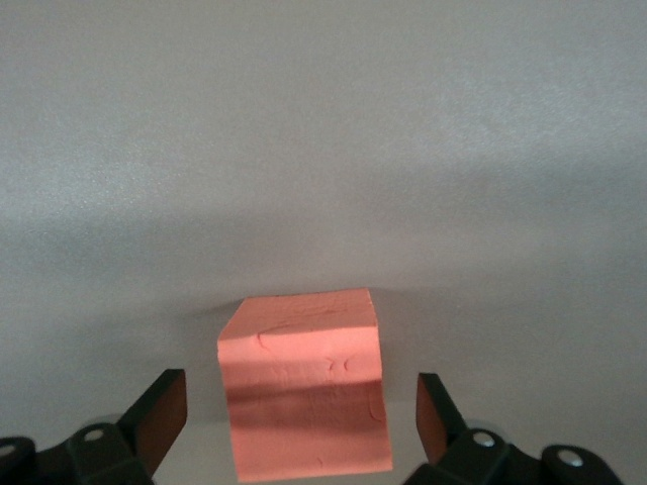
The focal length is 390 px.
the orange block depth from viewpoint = 14.1 cm.
